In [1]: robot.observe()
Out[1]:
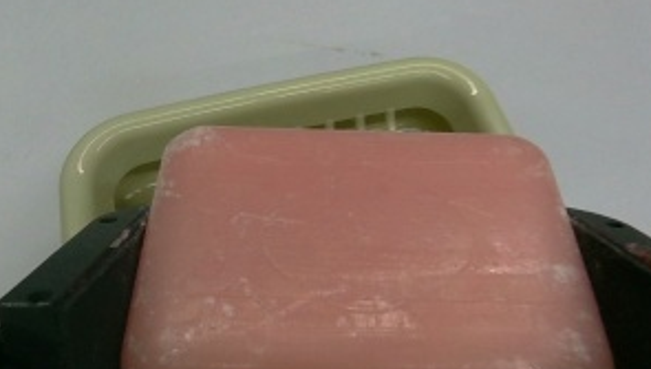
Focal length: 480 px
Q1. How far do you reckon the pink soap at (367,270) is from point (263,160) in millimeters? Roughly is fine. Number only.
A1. 27

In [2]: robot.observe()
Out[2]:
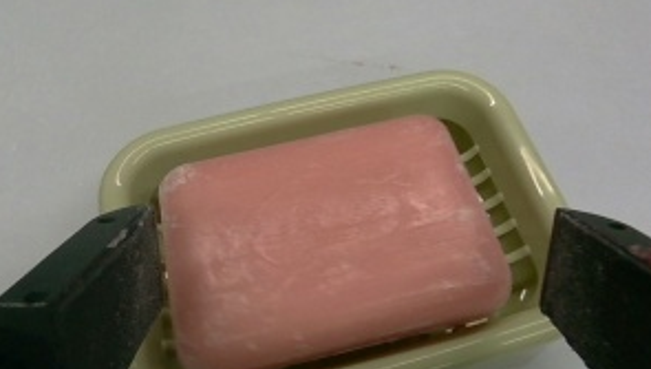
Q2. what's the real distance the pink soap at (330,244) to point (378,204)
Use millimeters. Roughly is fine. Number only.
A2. 15

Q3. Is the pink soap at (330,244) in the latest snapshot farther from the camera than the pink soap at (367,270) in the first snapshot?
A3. Yep.

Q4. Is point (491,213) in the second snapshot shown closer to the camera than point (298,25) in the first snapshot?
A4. Yep.

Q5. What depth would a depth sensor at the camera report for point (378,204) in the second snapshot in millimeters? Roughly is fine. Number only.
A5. 114

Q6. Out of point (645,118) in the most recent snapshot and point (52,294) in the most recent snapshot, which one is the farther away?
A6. point (645,118) in the most recent snapshot

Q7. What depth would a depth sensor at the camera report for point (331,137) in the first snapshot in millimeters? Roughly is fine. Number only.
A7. 88

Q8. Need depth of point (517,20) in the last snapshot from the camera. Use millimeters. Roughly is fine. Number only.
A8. 209

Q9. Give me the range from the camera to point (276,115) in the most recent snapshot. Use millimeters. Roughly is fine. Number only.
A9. 142

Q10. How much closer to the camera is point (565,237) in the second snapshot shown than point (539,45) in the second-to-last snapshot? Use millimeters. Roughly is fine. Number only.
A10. 108

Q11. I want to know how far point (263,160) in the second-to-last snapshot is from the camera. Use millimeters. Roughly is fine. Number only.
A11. 85

